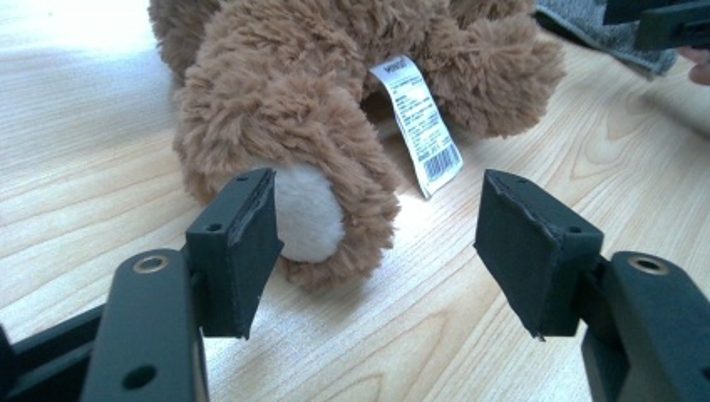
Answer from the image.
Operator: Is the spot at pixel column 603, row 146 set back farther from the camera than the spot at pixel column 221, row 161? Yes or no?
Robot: yes
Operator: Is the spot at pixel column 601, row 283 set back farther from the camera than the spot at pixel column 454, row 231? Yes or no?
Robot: no
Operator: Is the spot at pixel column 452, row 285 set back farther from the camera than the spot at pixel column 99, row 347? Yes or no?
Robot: yes
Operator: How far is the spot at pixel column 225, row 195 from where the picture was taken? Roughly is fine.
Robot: ~87 mm
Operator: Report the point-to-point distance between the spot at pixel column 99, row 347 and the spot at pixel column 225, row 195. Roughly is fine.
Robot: ~42 mm
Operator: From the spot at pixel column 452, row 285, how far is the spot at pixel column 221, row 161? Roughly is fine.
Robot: ~110 mm
